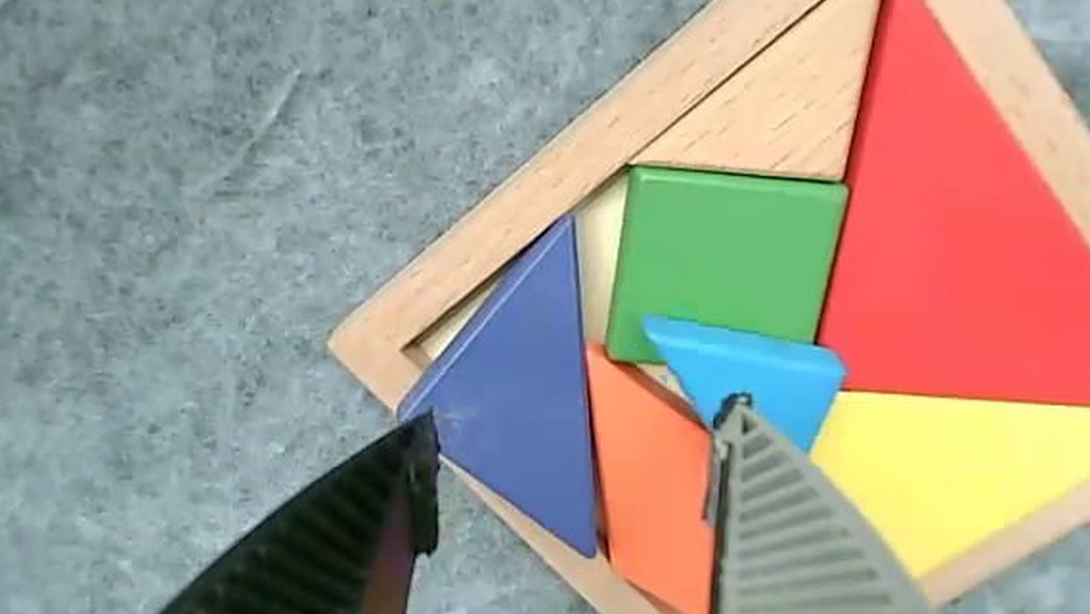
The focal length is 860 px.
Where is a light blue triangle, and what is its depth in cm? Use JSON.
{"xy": [750, 368], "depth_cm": 14.5}
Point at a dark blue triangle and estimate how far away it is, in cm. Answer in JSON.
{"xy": [523, 381], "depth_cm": 15.1}
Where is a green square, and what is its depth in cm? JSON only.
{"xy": [731, 255], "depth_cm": 14.6}
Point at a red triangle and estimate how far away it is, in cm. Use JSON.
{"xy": [943, 228], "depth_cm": 14.3}
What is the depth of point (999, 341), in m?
0.150
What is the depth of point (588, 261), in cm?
15.4
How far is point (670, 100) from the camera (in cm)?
13.9
